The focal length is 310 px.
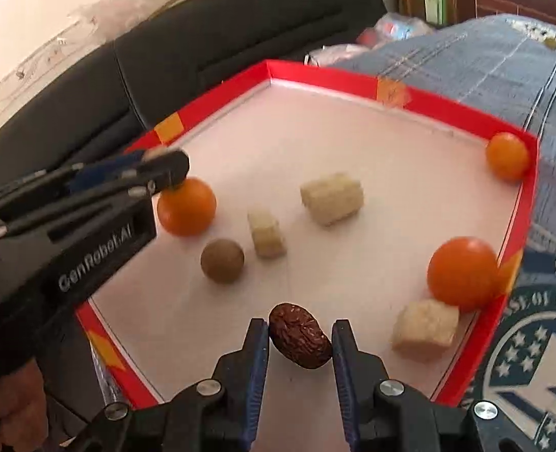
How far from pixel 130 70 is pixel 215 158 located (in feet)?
2.369

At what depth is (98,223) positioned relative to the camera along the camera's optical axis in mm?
86

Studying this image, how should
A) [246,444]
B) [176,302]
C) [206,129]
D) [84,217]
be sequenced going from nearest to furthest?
[246,444] → [84,217] → [176,302] → [206,129]

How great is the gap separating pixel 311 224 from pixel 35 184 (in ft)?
0.498

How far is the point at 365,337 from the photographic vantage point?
0.414 feet

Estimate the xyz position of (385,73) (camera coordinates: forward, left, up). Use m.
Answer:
(0.286, -0.108, 0.160)

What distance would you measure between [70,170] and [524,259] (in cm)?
25.2

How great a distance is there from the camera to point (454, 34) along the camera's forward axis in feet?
1.128

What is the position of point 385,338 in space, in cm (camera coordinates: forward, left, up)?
(12.4, -4.6, -4.8)

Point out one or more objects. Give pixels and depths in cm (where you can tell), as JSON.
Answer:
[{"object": "date", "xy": [301, 342], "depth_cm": 10.8}, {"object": "red tray", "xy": [515, 228]}]

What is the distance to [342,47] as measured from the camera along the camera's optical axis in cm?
77.0

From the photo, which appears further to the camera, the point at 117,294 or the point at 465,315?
the point at 117,294

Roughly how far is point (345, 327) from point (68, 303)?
91 millimetres

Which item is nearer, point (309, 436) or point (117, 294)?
point (309, 436)

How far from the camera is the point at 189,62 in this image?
2.590ft

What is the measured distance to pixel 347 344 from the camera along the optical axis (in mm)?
96

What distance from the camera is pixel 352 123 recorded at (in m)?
0.230

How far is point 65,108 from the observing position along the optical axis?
69.2 cm
